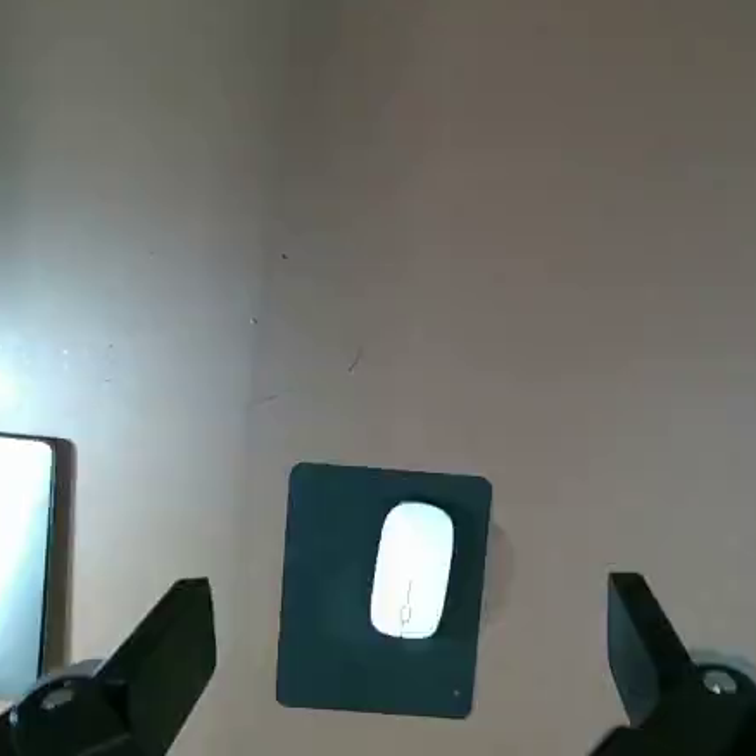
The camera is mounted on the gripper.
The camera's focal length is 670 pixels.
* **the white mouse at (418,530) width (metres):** 0.06
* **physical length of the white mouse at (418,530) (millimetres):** 108
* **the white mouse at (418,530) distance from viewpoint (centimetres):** 52
